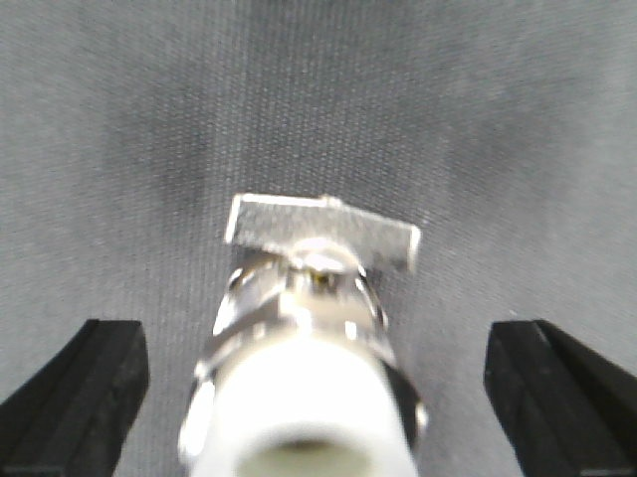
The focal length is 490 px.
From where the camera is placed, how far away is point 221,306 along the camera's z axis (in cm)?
16.7

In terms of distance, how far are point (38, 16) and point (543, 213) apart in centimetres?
17.5

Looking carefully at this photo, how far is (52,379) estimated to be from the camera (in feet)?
0.275

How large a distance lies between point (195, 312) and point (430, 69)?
11.4 cm

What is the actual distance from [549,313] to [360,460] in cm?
11.7

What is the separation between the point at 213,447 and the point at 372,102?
11.3 centimetres

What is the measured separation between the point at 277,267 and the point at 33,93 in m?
0.095

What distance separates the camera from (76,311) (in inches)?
6.73

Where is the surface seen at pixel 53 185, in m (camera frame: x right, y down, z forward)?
(-0.086, -0.012, 0.162)

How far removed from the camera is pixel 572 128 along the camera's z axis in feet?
0.539

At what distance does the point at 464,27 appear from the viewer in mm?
156

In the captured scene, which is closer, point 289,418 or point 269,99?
point 289,418

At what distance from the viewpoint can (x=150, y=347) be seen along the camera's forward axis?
175mm

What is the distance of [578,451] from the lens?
2.76 inches

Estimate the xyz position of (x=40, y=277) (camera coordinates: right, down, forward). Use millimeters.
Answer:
(-94, 19, 168)

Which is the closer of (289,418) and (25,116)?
(289,418)

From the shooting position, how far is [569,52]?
0.159m

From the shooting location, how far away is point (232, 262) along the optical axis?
16.9cm

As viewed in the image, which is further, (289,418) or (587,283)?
(587,283)

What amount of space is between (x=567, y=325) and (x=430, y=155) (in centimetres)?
8.1

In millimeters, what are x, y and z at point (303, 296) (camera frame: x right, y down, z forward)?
(-3, 17, 115)
